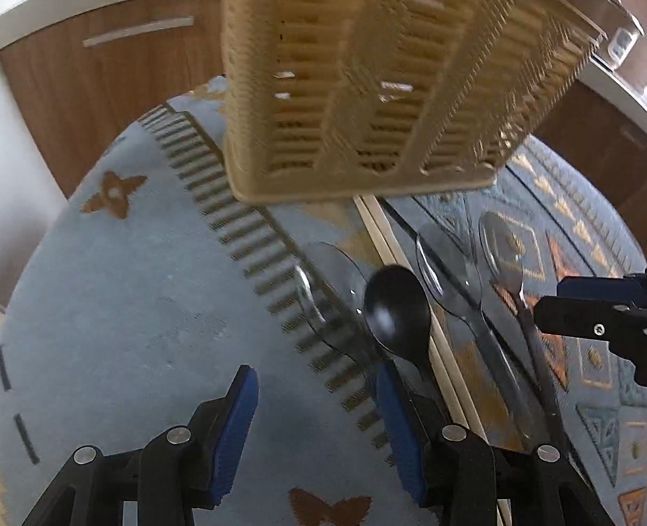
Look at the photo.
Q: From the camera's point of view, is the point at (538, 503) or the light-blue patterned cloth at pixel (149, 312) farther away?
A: light-blue patterned cloth at pixel (149, 312)
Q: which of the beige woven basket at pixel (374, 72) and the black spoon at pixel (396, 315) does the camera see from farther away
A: black spoon
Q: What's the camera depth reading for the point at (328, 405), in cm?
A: 12.9
